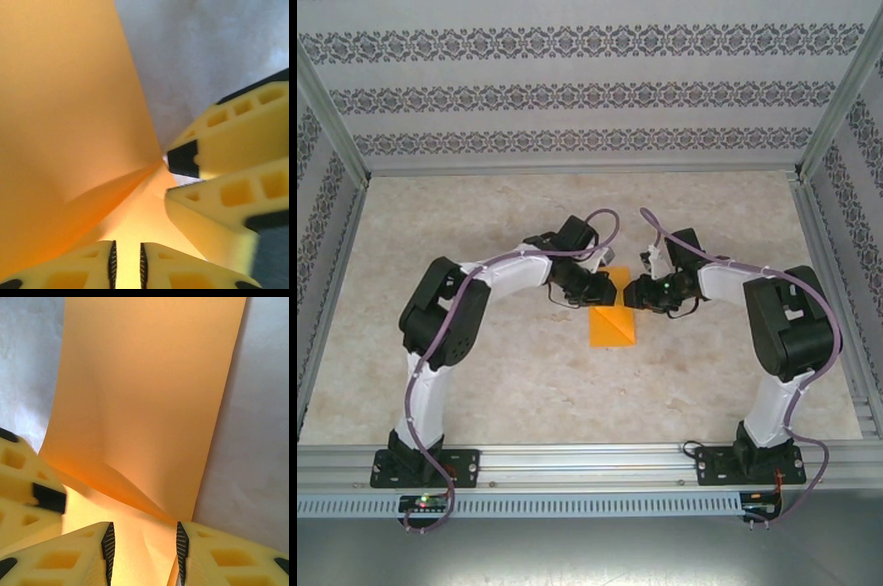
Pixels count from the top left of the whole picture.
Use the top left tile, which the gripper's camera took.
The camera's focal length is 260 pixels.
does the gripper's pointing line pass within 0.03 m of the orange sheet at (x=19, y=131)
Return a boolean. False
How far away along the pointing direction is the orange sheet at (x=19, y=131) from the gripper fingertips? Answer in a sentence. In the gripper's forward direction, the gap from the tips to the orange sheet at (x=19, y=131) measures 2 cm.
